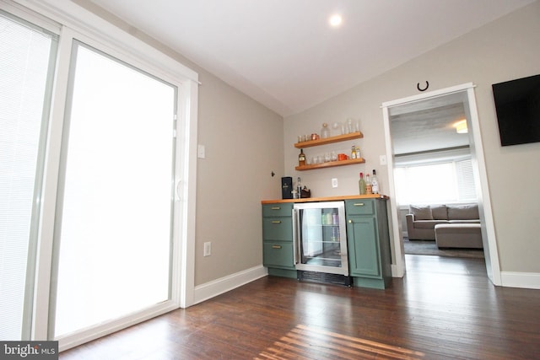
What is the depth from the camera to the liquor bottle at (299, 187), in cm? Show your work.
Opposite edges: (299, 176), (299, 198)
Physical size parallel to the image plane ≈ 30.1 cm
Size in the image = 198 - 176 = 22 px
Focal length ≈ 250 px
Depth = focal length · physical size / size in the image = 250 · 30.1 / 22 = 342.0 cm
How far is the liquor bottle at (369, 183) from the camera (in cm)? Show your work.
Opposite edges: (368, 173), (369, 194)
Physical size parallel to the image plane ≈ 25.6 cm
Size in the image = √((369 - 368)² + (194 - 173)²) = 21 px
Depth = focal length · physical size / size in the image = 250 · 25.6 / 21 = 304.8 cm
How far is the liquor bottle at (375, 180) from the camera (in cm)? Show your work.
Opposite edges: (374, 169), (376, 193)
Physical size parallel to the image plane ≈ 29.3 cm
Size in the image = √((376 - 374)² + (193 - 169)²) = 24 px
Depth = focal length · physical size / size in the image = 250 · 29.3 / 24 = 305.2 cm
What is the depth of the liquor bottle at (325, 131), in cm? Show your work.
Opposite edges: (325, 122), (325, 138)
Physical size parallel to the image plane ≈ 21.6 cm
Size in the image = 138 - 122 = 16 px
Depth = focal length · physical size / size in the image = 250 · 21.6 / 16 = 337.5 cm
